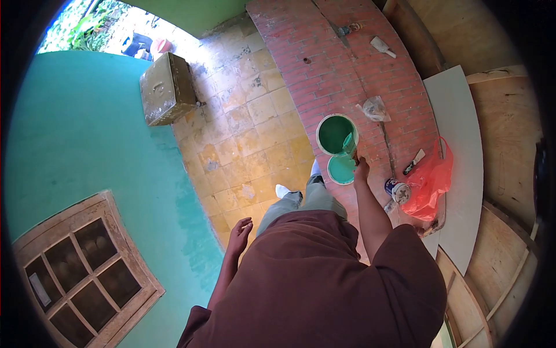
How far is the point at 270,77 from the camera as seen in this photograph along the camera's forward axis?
1208mm

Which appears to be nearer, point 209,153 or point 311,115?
point 311,115

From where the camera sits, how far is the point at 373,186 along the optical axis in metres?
0.908

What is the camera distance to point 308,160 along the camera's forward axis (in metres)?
1.347

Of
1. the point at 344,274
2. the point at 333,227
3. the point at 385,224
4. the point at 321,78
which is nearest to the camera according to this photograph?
the point at 344,274

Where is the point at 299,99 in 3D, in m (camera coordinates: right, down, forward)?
(0.125, -0.439, 0.863)

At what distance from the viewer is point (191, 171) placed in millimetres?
1584

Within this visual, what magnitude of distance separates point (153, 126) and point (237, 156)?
0.859 meters

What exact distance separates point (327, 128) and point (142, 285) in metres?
1.493

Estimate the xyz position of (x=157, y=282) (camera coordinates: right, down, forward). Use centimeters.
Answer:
(-81.5, 68.4, 86.8)

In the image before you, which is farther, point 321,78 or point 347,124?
point 347,124

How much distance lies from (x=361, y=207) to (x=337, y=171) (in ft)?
1.464

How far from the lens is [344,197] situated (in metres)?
0.980

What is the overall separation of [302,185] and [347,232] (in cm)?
94.0

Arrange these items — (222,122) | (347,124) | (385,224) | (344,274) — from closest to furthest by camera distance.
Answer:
(344,274) < (385,224) < (347,124) < (222,122)

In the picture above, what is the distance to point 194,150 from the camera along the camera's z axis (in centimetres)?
151.8

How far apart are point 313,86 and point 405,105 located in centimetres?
53.8

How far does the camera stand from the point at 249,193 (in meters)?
1.512

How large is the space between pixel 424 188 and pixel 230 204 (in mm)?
1514

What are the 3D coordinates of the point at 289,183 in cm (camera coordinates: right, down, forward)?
(10.6, 0.4, 142.7)

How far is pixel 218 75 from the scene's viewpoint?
4.216 feet

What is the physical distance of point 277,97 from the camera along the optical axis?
4.079 ft

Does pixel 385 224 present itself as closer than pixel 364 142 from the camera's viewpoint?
Yes
